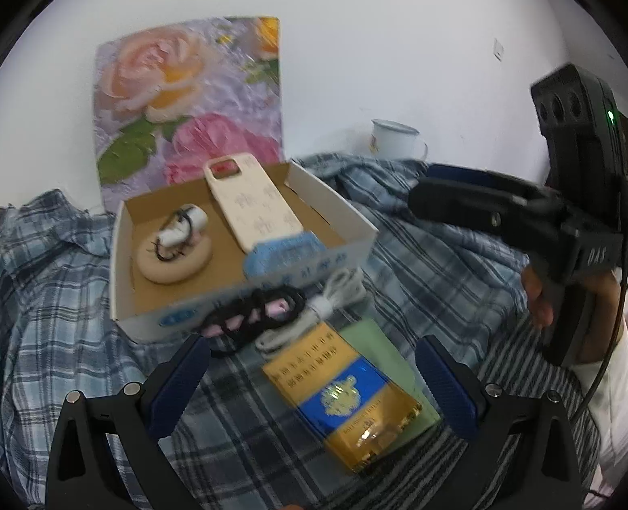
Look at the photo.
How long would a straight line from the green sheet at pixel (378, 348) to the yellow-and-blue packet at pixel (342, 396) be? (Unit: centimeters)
5.1 cm.
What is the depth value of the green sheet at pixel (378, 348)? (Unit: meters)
0.161 m.
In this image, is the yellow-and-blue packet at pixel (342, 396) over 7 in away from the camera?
Nope.
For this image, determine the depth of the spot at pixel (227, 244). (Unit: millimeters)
253 mm.
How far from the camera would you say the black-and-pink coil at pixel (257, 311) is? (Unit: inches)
7.3 in.
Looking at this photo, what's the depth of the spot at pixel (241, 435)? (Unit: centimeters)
12.0 cm.
